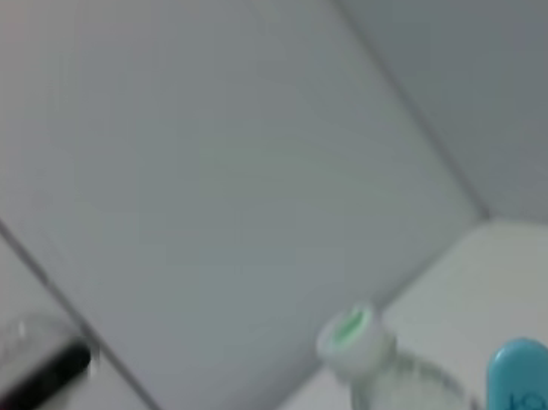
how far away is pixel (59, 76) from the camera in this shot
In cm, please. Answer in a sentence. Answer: The camera sees pixel (59, 76) at a depth of 77.7 centimetres.
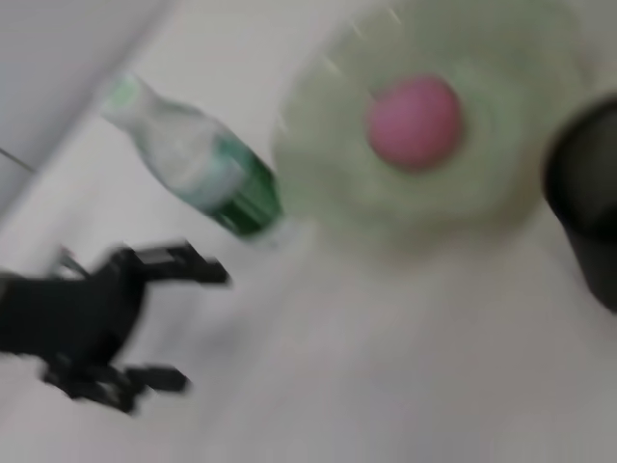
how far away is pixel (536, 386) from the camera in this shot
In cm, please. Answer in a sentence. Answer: The camera sees pixel (536, 386) at a depth of 31.5 centimetres.
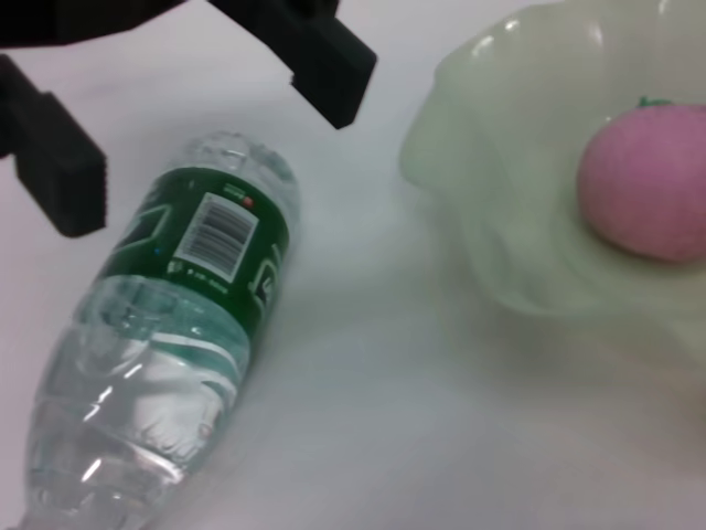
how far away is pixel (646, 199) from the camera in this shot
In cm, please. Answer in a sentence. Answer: The camera sees pixel (646, 199) at a depth of 24.9 centimetres.
